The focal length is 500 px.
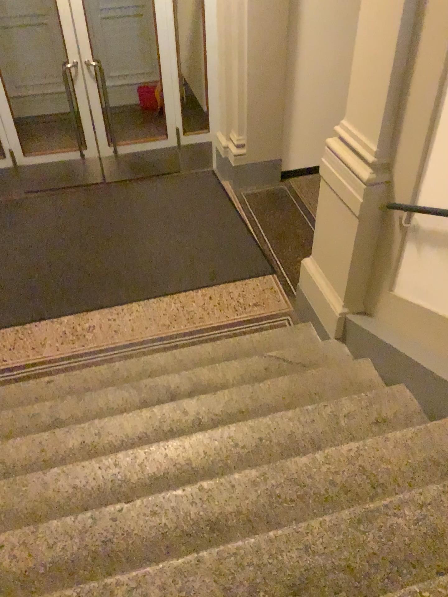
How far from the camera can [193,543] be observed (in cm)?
182

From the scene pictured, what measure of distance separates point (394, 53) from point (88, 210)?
351 centimetres

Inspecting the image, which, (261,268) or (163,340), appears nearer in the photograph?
(163,340)

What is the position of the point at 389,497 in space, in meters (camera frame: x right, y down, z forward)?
(0.63, 0.77, 1.87)

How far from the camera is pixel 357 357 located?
9.76 feet

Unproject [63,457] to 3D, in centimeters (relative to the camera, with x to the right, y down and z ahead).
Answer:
(-77, 80, 240)

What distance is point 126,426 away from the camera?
2588 millimetres

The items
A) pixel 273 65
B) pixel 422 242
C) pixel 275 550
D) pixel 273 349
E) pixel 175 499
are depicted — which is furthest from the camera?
pixel 273 65

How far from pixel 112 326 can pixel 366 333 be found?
1.91m

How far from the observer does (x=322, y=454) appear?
6.83 ft

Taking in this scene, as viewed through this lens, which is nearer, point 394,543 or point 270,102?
point 394,543

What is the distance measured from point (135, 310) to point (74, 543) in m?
2.20

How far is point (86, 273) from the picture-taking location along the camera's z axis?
426 centimetres

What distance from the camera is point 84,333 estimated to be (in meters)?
3.73

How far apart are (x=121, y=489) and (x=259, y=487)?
60 cm

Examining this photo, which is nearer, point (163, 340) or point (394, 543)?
point (394, 543)

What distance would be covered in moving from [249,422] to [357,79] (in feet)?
5.94

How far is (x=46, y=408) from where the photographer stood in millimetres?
2891

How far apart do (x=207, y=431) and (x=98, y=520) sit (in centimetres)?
70

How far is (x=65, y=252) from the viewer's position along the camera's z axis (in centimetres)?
447

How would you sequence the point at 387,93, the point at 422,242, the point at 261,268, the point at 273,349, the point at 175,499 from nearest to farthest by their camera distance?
the point at 175,499, the point at 387,93, the point at 422,242, the point at 273,349, the point at 261,268

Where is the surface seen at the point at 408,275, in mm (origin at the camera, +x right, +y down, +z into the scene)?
(972, -89, 2600)

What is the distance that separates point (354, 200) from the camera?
8.97 feet
